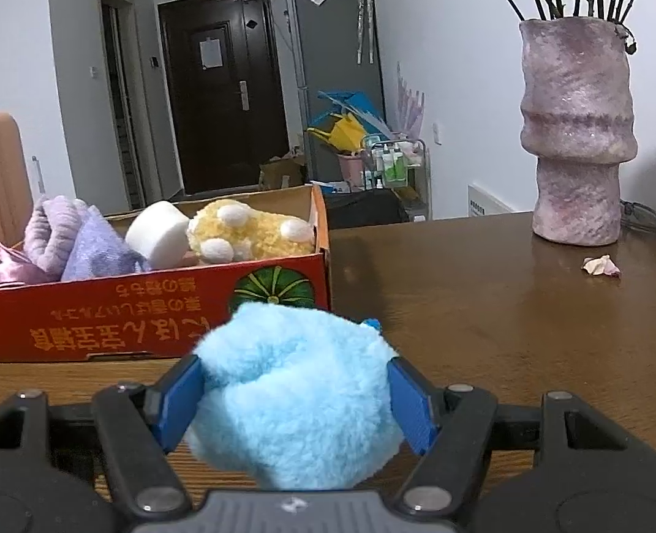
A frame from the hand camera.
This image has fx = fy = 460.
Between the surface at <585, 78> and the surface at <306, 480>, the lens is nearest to the surface at <306, 480>.
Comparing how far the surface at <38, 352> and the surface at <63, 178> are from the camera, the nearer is the surface at <38, 352>.
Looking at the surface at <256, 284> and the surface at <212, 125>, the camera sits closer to the surface at <256, 284>.
